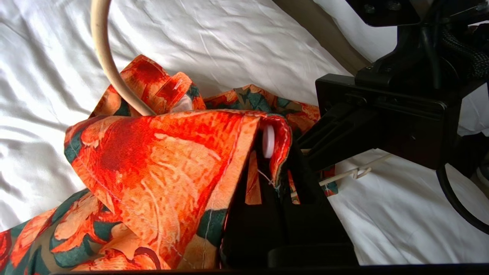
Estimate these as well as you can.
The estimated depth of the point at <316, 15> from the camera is 1.158 metres.
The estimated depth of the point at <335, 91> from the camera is 0.214 metres.
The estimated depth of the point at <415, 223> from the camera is 0.340 metres.
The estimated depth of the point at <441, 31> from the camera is 0.158 metres.
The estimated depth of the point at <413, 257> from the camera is 0.319 metres.
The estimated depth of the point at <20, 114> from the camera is 0.372 metres.
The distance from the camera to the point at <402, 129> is 0.182 metres.
